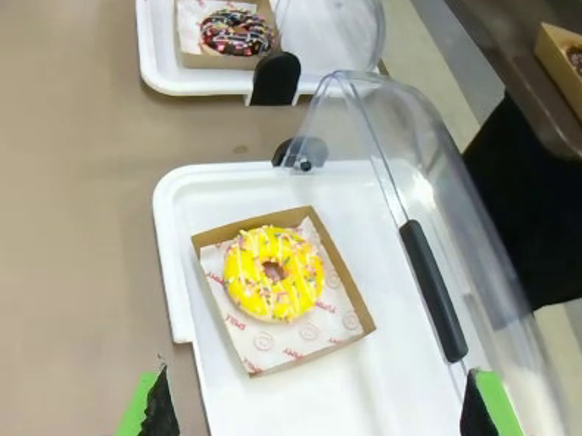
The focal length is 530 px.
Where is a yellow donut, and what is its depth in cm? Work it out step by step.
Location: (271, 267)
Endpoints: (224, 270), (322, 276)
Span in pixels = sqrt((322 - 224)**2 + (276 - 270)**2) = 98 px
Physical span ~ 9.2 cm
Depth = focal length * physical span / span in pixels = 530 * 9.2 / 98 = 49.8 cm
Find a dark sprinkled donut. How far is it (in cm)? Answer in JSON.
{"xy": [233, 31], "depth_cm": 62.4}
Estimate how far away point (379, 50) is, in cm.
64.3
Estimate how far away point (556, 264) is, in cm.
75.6
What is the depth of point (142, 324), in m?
0.46
